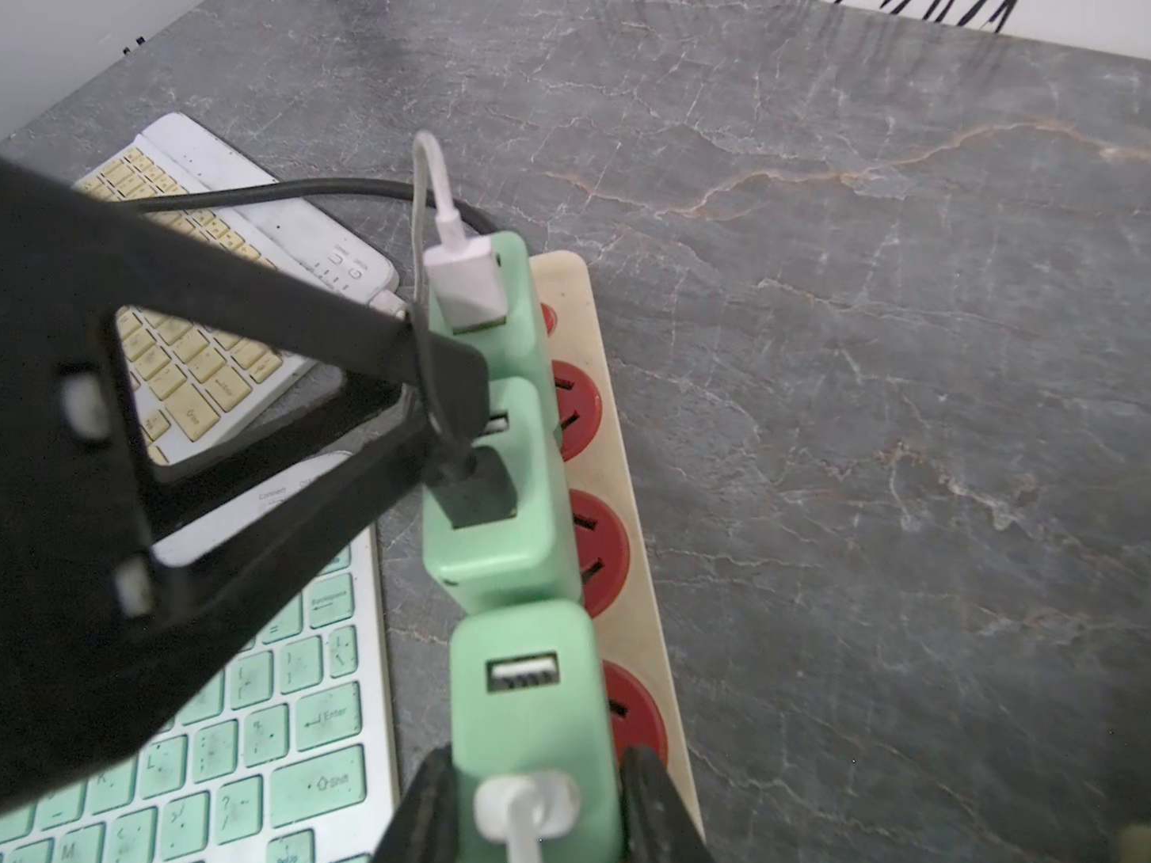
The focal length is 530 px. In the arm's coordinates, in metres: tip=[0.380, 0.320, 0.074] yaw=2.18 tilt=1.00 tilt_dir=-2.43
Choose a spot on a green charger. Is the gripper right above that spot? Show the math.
Green charger: at (525, 664)
Where the gripper would land: (542, 776)
Offset right in the picture ≈ -0.002 m
Offset up in the picture ≈ 0.015 m
Picture right, in the arm's axes = (cos(yaw), sin(yaw)) = (cos(2.18), sin(2.18)) = (-0.572, 0.820)
Picture up, in the arm's axes = (-sin(yaw), cos(yaw)) = (-0.820, -0.572)
Move = offset right * picture right + offset up * picture up = -0.002 * (-0.572, 0.820) + 0.015 * (-0.820, -0.572) = (-0.011, -0.010) m
New position = tip + move = (0.380, 0.320) + (-0.011, -0.010) = (0.369, 0.310) m
Distance to move = sqrt((-0.011)^2 + (-0.010)^2) = 0.015 m
Lined up (within 0.02 m)? 0.015 < 0.02, so yes
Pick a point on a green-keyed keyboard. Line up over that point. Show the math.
Green-keyed keyboard: at (214, 842)
Where the gripper would land: (542, 776)
Offset right in the picture ≈ -0.105 m
Offset up in the picture ≈ -0.014 m
Picture right, in the arm's axes = (cos(yaw), sin(yaw)) = (cos(2.18), sin(2.18)) = (-0.572, 0.820)
Picture up, in the arm's axes = (-sin(yaw), cos(yaw)) = (-0.820, -0.572)
Move = offset right * picture right + offset up * picture up = -0.105 * (-0.572, 0.820) + (-0.014) * (-0.820, -0.572) = (0.072, -0.078) m
New position = tip + move = (0.380, 0.320) + (0.072, -0.078) = (0.452, 0.242) m
Distance to move = sqrt(0.072^2 + (-0.078)^2) = 0.106 m
Lined up before moving (within 0.02 m)? 0.106 >= 0.02, so no
